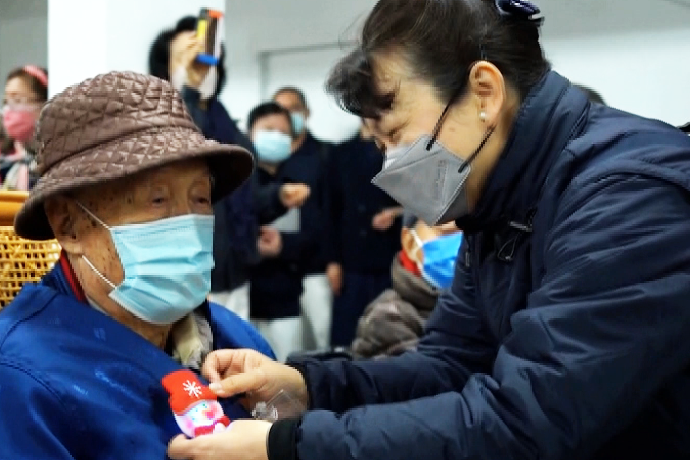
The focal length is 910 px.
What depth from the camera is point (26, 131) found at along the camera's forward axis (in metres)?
3.24

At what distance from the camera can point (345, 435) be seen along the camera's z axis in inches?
41.3

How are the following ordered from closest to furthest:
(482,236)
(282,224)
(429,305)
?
(482,236), (429,305), (282,224)

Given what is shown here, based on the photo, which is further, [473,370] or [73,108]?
[473,370]

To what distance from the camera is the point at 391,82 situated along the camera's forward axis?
127 centimetres

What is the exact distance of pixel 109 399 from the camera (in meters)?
1.20

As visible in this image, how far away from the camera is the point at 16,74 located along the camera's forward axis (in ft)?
10.8

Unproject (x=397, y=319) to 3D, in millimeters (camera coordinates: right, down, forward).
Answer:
(153, 260, 2632)

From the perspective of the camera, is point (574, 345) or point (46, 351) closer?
point (574, 345)

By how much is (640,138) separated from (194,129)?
0.64 meters

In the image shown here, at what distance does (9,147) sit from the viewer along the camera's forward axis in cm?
330

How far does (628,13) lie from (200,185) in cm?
400

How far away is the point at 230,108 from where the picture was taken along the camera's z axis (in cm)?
654

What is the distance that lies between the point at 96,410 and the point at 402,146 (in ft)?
1.80

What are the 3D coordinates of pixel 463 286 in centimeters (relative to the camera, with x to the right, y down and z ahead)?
(21, 10, 160)

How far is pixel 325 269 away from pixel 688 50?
2222 mm

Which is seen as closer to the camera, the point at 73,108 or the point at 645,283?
the point at 645,283

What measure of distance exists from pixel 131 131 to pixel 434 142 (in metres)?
0.42

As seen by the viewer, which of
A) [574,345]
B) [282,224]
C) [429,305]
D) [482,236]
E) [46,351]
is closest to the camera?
[574,345]

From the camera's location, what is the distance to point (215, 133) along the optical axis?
122 inches

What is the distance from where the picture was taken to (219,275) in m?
3.37

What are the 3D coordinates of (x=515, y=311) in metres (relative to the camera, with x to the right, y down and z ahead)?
(0.24, 0.12, 1.29)

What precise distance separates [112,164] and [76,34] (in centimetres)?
173
